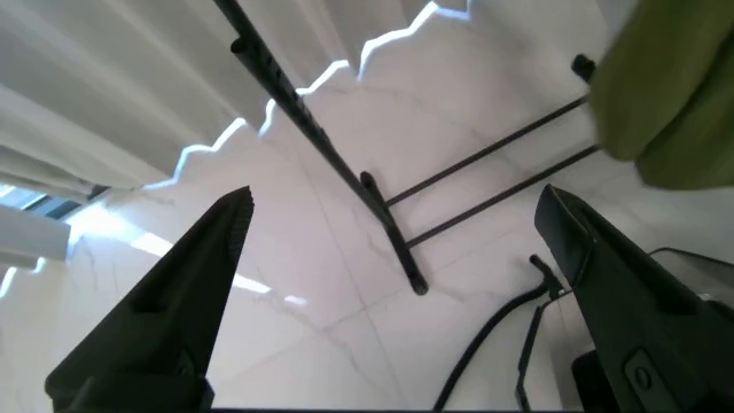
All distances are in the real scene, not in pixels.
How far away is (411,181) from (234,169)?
0.642 metres

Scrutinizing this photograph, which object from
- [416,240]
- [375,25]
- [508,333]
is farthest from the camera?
[375,25]

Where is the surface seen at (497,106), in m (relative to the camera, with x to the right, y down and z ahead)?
(0.408, -0.312, 1.139)

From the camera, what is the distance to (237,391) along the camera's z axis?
1.039m

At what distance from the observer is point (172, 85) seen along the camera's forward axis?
1.132 metres

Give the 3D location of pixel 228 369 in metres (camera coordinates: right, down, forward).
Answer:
(-0.391, 0.469, 1.068)

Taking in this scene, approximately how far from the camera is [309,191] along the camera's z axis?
3.996 ft

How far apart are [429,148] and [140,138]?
955 millimetres

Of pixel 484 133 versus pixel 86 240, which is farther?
pixel 86 240

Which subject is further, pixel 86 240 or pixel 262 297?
pixel 86 240

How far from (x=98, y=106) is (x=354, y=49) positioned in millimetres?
815

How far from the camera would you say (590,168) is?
0.998m

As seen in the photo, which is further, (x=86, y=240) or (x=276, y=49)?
(x=86, y=240)

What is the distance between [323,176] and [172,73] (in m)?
0.545

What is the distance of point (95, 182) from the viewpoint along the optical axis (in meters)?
1.339

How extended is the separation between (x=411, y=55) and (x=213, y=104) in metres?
0.697

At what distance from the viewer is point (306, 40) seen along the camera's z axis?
120.5 cm

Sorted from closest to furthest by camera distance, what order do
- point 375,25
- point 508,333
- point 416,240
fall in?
1. point 508,333
2. point 416,240
3. point 375,25

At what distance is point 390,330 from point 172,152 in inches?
39.50

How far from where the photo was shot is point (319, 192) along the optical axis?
1.206m

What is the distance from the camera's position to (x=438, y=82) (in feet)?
4.026

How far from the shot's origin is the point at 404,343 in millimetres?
969

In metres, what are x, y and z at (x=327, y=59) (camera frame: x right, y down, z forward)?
(-0.129, -0.521, 1.301)
